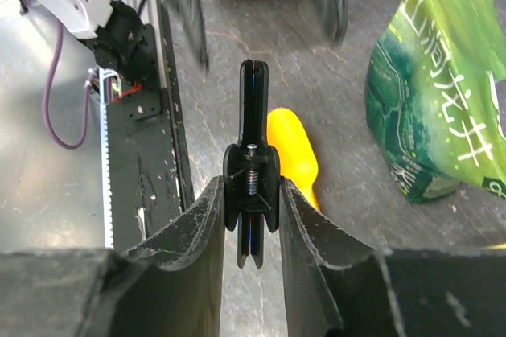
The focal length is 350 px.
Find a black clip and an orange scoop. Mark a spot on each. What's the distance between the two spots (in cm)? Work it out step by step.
Black clip: pixel (250, 159), depth: about 14.3 cm
Orange scoop: pixel (285, 132), depth: about 48.6 cm
Offset across the image: about 4.8 cm
Depth offset = 48.6 - 14.3 = 34.3 cm
Straight-line distance = sqrt(offset across the image^2 + depth offset^2) = sqrt(4.8^2 + 34.3^2) = 34.6 cm
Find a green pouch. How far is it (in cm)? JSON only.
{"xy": [440, 57], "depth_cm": 33.7}
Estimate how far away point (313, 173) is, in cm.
46.7
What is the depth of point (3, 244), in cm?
56.5
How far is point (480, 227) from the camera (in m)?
0.448
